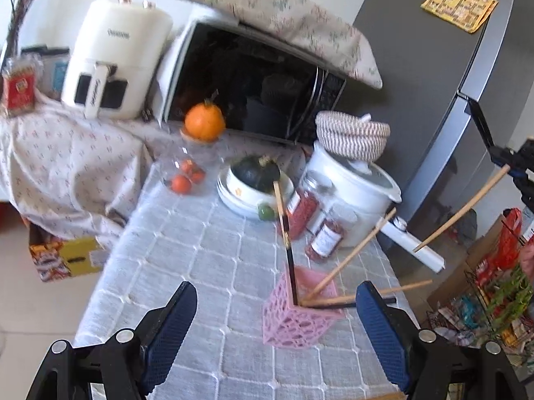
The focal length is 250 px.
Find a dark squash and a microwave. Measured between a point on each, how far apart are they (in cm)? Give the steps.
Dark squash: pixel (258, 172), depth ~ 52.7 cm
Microwave: pixel (270, 89), depth ~ 56.8 cm
Offset across the image ~ 22.6 cm
Depth offset = 56.8 - 52.7 = 4.1 cm
Straight-line distance = sqrt(offset across the image**2 + depth offset**2) = sqrt(22.6**2 + 4.1**2) = 23.0 cm
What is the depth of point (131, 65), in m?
0.415
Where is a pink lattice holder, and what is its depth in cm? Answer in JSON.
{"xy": [288, 325], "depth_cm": 29.8}
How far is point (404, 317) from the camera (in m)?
0.083
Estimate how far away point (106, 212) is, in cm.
54.4
